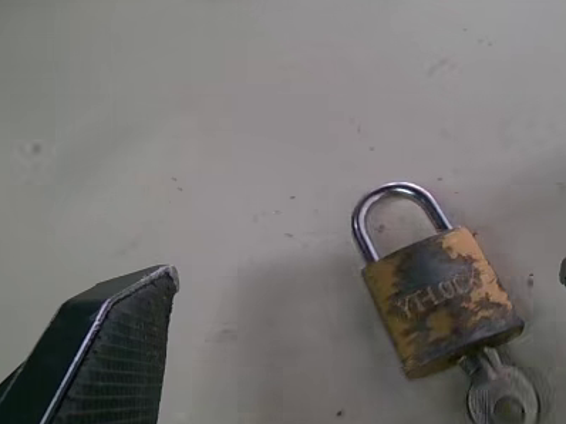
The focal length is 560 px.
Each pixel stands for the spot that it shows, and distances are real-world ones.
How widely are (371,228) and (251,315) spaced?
0.032 metres

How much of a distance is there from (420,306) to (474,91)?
6.0 cm

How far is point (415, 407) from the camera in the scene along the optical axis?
98 millimetres

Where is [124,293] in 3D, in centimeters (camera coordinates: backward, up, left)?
(-8.2, -1.2, 2.3)

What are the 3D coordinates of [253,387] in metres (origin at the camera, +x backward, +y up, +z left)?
(-0.109, -0.034, 0.006)

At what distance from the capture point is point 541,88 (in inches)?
5.01

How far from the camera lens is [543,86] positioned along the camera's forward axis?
0.418ft

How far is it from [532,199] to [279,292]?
0.183 feet

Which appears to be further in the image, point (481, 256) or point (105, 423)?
point (481, 256)

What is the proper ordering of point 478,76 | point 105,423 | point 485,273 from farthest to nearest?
point 478,76 → point 485,273 → point 105,423

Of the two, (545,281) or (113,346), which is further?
(545,281)

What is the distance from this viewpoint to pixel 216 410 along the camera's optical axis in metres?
0.109

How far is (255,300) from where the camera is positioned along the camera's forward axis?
11.9 cm

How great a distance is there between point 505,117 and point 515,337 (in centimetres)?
5.3

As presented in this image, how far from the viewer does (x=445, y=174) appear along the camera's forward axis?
0.122 meters

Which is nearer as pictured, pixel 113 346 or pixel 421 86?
pixel 113 346

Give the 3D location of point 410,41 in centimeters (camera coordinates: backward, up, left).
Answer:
(-14.6, 4.4, -3.3)

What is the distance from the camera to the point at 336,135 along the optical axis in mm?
137

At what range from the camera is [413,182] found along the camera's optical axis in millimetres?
123

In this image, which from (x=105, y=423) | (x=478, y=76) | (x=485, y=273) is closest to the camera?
(x=105, y=423)

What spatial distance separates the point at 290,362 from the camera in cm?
11.0

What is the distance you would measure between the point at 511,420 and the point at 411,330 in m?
0.023
